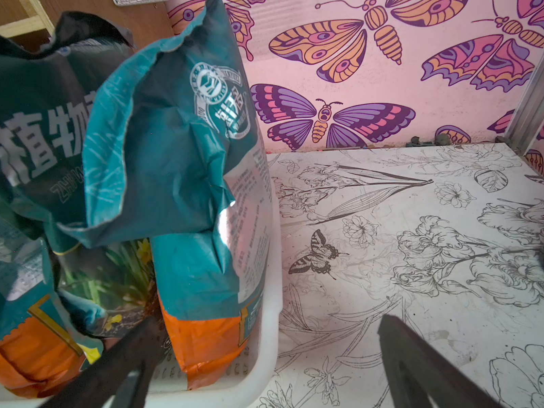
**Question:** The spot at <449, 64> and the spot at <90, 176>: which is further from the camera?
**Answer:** spot at <449, 64>

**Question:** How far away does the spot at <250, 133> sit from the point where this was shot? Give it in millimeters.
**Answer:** 159

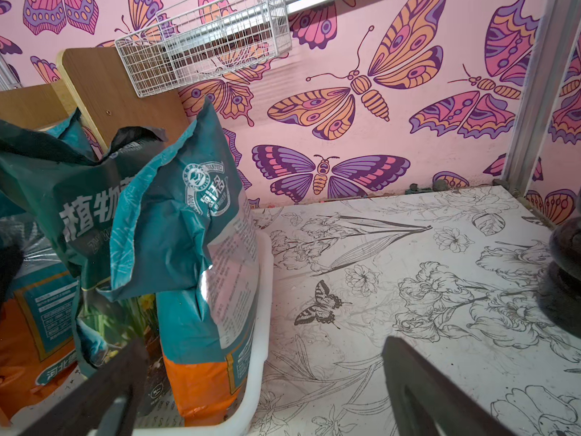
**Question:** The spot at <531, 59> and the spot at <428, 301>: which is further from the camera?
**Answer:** spot at <531, 59>

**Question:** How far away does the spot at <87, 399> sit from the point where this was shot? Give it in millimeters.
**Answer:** 61

